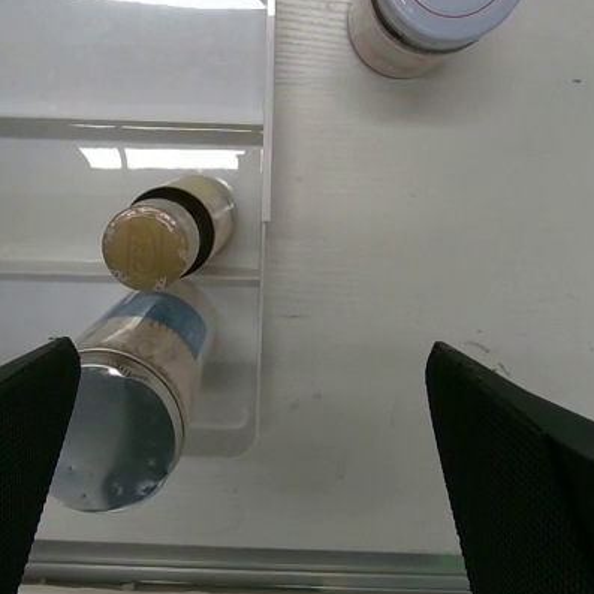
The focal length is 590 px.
The photo places the tray @ [30, 80] at a depth of 319 millimetres.
The brown cap @ [147, 252] is approximately 27 millimetres in width.
The camera sees the brown cap @ [147, 252] at a depth of 188 millimetres.
The segment joining the brown cap @ [147, 252] and the tray @ [30, 80] has a length of 191 millimetres.
